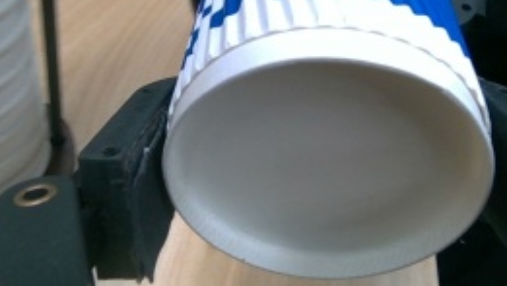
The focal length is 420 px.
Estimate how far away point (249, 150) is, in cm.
7.3
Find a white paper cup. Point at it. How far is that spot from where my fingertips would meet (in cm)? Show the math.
Where the fingertips would meet: at (312, 110), depth ≈ 11.4 cm
White paper cup: at (329, 152), depth ≈ 7.2 cm
Forward = object depth - fingertip depth = 7.2 - 11.4 = -4.2 cm
Right of the fingertips ≈ -0.1 cm
Down from the fingertips ≈ 0.5 cm
Distance = √(forward² + right² + down²) = √((-4.2)² + (-0.1)² + 0.5²) = 4.2 cm
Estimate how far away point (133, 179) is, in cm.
6.8
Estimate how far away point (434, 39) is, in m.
0.068
